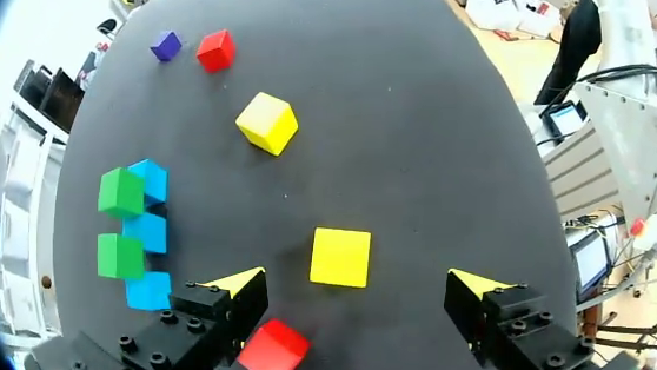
### I'm curious how wide the yellow cube seen at (339,255) is.
A: 30 millimeters B: 145 millimeters C: 319 millimeters D: 66 millimeters
A: 30 millimeters

### dist the yellow cube seen at (339,255) to the red cube seen at (273,350)?
A: 148 millimeters B: 70 millimeters
B: 70 millimeters

